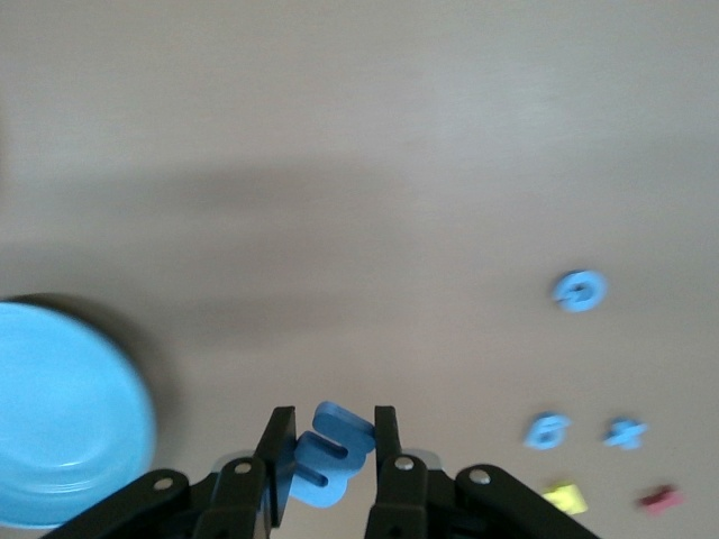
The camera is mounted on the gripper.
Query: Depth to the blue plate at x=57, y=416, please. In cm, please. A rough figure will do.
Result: about 35 centimeters
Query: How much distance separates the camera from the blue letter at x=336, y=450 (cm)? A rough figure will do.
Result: about 15 centimeters
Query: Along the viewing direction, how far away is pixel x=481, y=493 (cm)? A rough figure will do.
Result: about 10 centimeters
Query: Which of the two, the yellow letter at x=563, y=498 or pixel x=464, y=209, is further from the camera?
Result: the yellow letter at x=563, y=498
